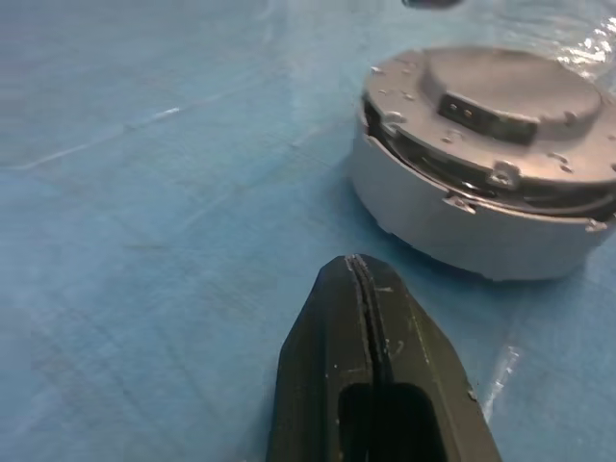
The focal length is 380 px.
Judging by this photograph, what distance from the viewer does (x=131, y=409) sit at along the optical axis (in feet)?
0.29

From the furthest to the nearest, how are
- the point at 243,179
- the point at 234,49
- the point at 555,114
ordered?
the point at 234,49 > the point at 243,179 > the point at 555,114

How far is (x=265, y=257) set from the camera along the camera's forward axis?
0.407ft

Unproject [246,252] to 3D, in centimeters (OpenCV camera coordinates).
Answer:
(-2.1, 0.6, 12.5)

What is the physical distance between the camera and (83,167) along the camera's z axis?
0.502ft

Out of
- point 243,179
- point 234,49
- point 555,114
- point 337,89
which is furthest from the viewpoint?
point 234,49

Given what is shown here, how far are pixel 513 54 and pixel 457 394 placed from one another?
5.17 inches

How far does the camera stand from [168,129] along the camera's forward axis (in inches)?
6.98

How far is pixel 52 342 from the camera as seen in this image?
0.325 feet

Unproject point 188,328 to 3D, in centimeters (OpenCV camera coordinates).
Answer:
(-3.4, 2.6, 10.4)

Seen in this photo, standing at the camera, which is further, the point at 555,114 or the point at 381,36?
the point at 381,36

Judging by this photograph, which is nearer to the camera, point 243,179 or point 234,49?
point 243,179

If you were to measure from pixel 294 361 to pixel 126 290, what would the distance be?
0.07 m

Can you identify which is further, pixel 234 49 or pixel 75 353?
pixel 234 49

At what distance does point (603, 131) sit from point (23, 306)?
0.18 metres

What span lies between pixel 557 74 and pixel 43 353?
178mm

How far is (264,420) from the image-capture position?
88 mm

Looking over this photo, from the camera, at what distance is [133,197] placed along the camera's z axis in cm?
14.1

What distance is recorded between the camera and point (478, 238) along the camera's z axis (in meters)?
0.11

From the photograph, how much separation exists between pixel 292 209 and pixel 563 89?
98 millimetres

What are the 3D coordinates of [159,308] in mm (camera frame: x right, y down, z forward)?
(-43, 21, 108)

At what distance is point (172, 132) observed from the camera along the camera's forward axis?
0.18m

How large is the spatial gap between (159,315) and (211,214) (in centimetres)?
4.4
